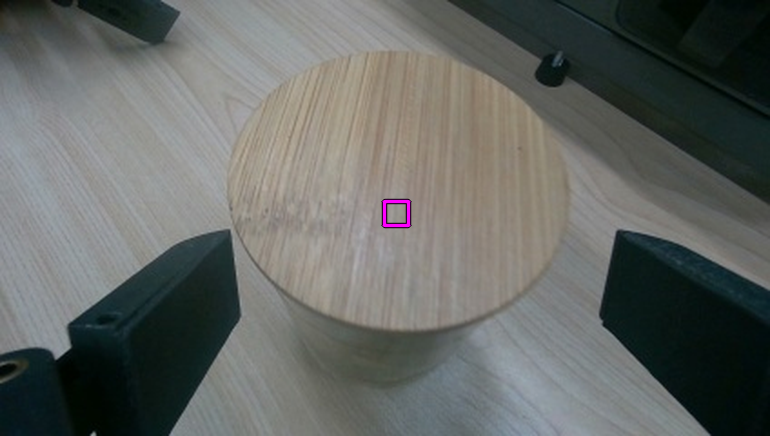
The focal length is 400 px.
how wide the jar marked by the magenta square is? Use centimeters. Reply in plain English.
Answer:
In reality, the jar marked by the magenta square is 6.5 cm wide.
